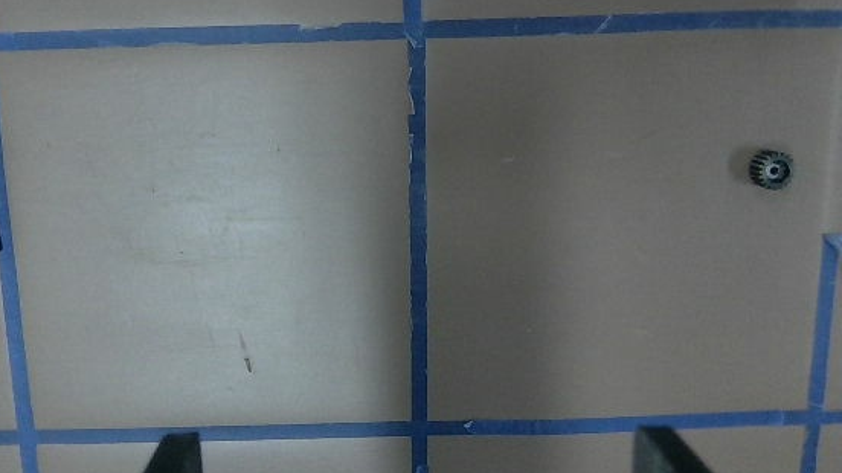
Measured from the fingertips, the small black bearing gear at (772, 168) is 33.6 cm away.
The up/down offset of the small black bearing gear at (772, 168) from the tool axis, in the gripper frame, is 4.2 cm up.
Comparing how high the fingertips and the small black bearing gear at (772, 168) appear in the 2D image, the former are lower.
